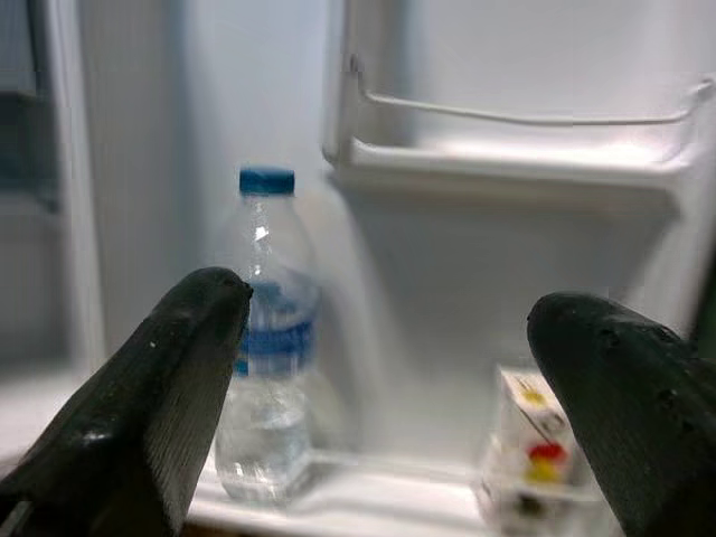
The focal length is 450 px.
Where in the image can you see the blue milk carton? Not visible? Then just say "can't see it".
can't see it
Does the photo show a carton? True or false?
True.
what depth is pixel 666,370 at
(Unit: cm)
Pixel 666,370 sits about 6.6 cm away.
